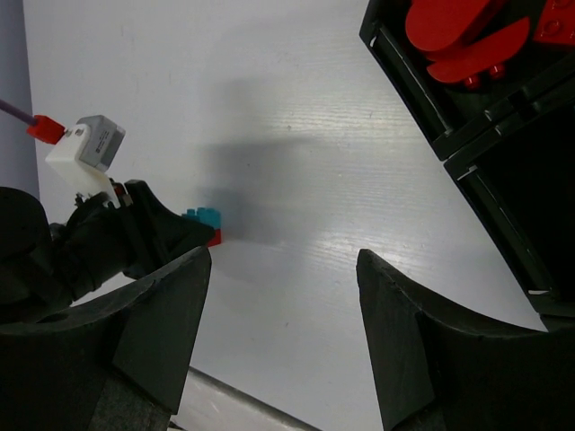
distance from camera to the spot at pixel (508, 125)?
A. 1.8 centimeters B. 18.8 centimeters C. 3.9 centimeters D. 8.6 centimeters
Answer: B.
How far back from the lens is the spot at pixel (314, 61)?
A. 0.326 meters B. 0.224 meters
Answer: A.
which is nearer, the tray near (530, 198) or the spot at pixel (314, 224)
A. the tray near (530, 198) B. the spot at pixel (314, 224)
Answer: A.
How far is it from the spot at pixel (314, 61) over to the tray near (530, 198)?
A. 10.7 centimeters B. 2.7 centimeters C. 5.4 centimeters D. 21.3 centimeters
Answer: D.
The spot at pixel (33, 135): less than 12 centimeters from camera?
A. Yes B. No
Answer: B.
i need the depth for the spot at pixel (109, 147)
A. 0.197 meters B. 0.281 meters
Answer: B.
